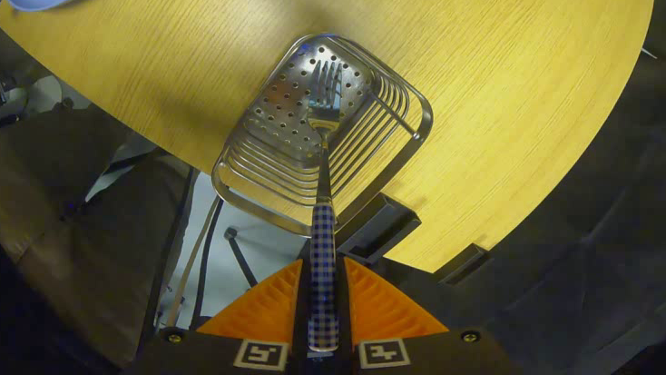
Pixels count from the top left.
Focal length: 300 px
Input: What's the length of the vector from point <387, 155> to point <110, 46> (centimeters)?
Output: 27.0 cm.
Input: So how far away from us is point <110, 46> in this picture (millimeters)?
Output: 170 mm.
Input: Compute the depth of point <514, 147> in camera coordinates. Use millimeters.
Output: 264 mm.
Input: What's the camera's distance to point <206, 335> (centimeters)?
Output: 7.5 cm.
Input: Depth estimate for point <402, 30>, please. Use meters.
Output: 0.192 m.
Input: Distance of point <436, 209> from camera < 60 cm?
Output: Yes.
